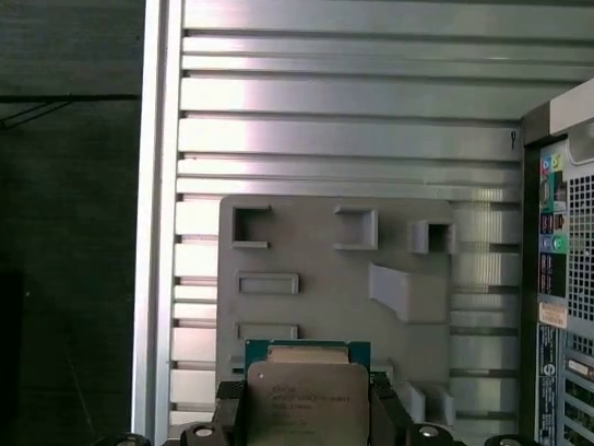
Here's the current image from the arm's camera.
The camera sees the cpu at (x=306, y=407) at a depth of 14.9 cm.
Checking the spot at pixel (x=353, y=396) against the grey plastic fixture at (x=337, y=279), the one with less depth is the spot at pixel (x=353, y=396).
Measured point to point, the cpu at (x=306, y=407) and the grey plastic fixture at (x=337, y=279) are 25.9 cm apart.
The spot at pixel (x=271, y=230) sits 40.6 cm from the camera.
